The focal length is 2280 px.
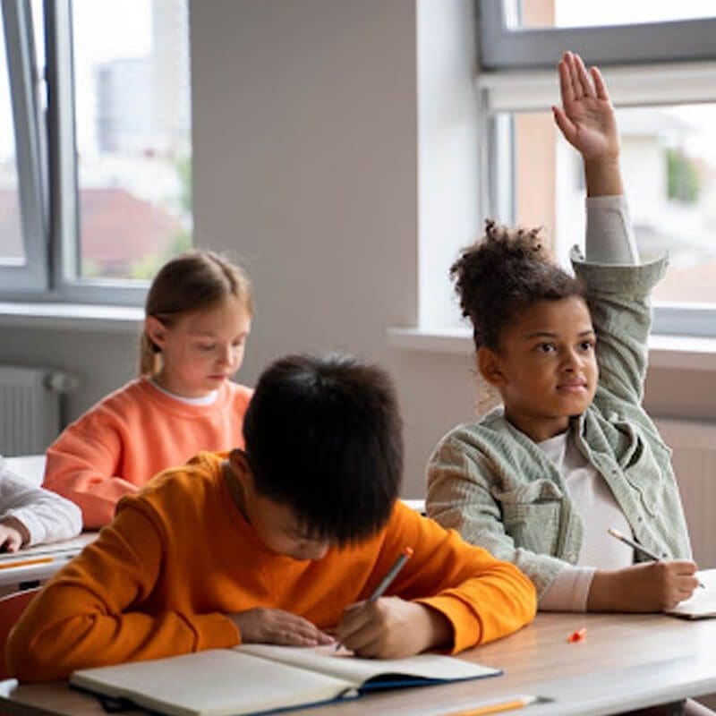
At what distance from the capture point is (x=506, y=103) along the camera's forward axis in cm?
592

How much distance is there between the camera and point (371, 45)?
5.84 m

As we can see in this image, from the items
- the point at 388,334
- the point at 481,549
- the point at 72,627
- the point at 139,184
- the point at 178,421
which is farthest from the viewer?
the point at 139,184

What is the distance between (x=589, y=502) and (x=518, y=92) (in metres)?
2.59

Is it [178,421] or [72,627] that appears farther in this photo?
[178,421]

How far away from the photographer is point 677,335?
5484 millimetres

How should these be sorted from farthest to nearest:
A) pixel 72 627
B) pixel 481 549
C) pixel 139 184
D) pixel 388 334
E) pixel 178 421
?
1. pixel 139 184
2. pixel 388 334
3. pixel 178 421
4. pixel 481 549
5. pixel 72 627

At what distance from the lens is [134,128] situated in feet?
24.5

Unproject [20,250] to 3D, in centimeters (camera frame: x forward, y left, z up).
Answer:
(799, 118, 38)

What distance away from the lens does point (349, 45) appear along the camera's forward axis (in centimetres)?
590

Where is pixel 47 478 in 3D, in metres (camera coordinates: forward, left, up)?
(4.43, 0.60, -0.23)

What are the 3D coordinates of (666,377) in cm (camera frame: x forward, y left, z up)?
(521, -71, -4)

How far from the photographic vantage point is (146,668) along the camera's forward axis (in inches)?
99.4

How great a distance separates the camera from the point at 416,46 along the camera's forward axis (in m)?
5.72

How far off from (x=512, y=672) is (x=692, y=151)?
9.92 ft

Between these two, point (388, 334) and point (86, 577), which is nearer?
point (86, 577)

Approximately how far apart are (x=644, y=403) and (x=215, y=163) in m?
1.66

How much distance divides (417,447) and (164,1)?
6.77 ft

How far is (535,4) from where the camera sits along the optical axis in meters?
5.85

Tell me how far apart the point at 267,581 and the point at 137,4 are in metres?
4.77

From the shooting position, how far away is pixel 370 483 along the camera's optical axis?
2.53m

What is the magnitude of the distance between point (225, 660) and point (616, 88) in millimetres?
3285

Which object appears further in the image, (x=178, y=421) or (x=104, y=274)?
(x=104, y=274)
